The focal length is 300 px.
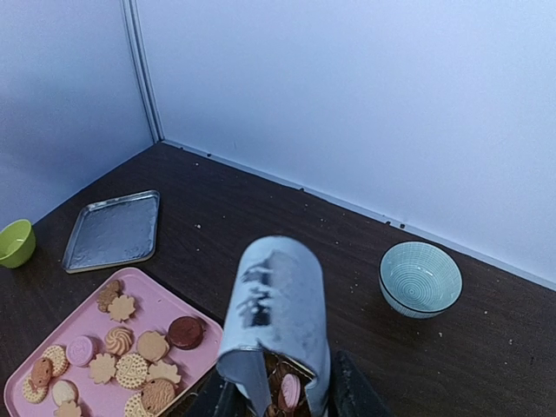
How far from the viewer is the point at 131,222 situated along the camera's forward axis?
503 millimetres

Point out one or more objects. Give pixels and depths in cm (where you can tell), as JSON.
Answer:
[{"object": "pink cookie", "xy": [289, 391], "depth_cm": 24.4}, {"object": "teal bowl", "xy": [420, 279], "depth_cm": 36.2}, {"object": "green bowl", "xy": [15, 242]}, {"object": "silver lid", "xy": [113, 230], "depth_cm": 48.8}]

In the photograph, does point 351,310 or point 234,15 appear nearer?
point 351,310

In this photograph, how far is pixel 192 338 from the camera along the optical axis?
316 millimetres

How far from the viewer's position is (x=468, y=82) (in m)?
0.31

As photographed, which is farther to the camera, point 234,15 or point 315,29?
point 234,15

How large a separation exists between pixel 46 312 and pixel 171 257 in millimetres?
240

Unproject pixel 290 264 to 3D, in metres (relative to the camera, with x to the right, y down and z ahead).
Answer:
(0.002, 0.012, 0.062)

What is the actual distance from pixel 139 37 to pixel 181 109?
234 millimetres

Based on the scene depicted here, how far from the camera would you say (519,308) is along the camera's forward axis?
1.065ft

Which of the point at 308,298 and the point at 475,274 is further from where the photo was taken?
the point at 475,274

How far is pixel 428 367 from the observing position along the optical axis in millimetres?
286

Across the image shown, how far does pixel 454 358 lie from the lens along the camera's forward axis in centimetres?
28.9

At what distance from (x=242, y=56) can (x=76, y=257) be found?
0.48 meters

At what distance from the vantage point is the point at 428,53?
0.33 m

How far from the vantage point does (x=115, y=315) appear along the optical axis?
338 mm

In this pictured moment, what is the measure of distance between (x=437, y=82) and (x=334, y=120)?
0.600 ft

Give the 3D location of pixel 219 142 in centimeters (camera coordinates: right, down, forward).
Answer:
(-14.8, -14.9, 67.4)
